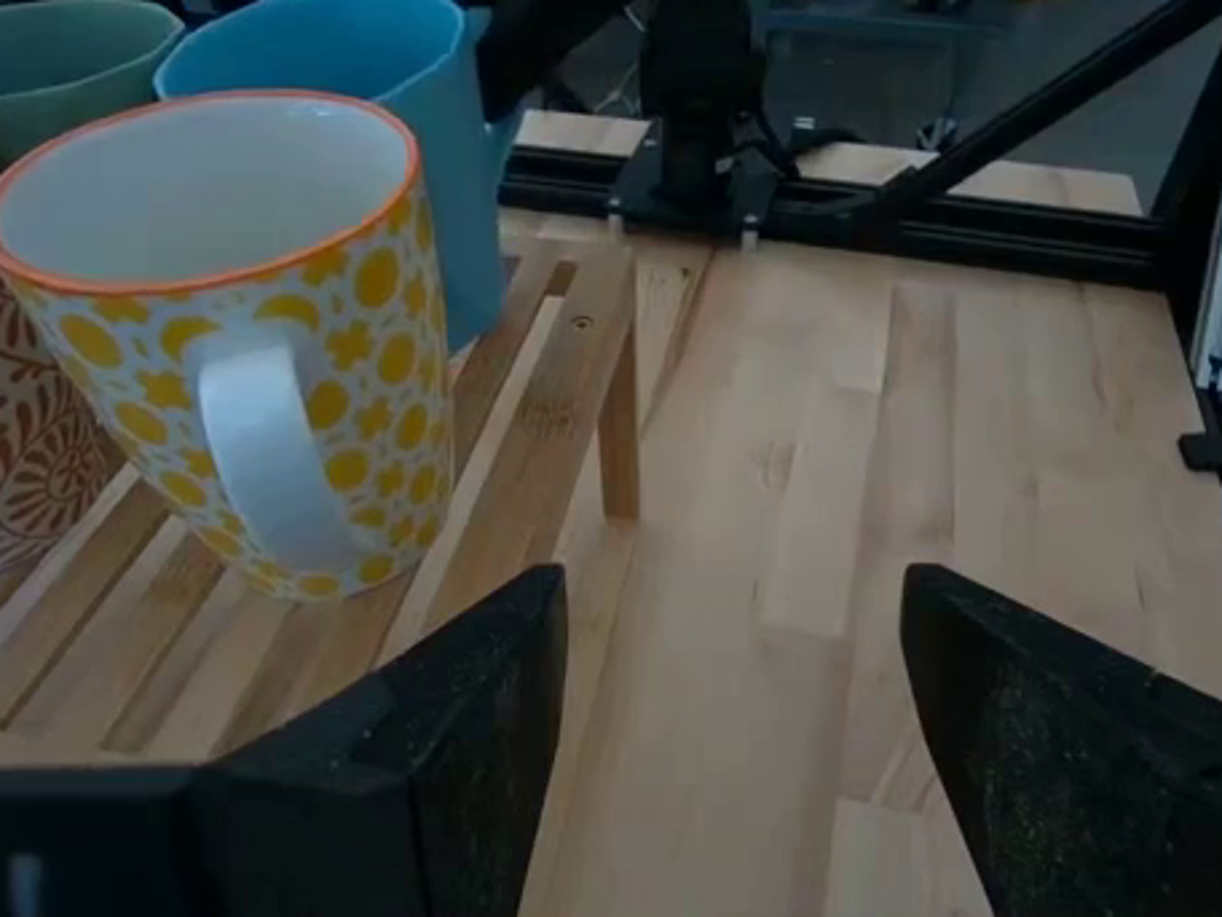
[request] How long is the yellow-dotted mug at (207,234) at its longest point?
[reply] Roughly 4.7 inches.
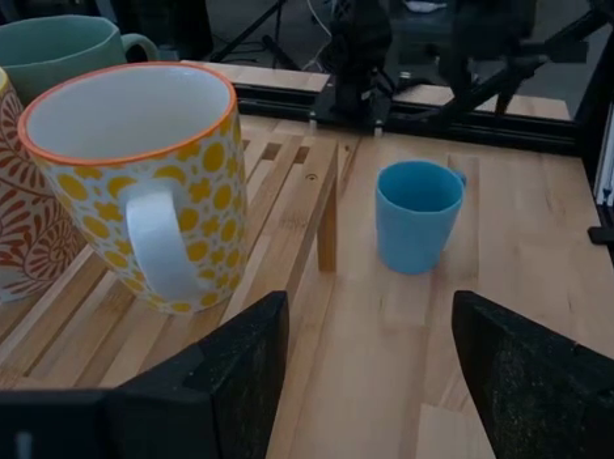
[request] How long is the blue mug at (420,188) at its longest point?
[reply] Roughly 4.8 inches.
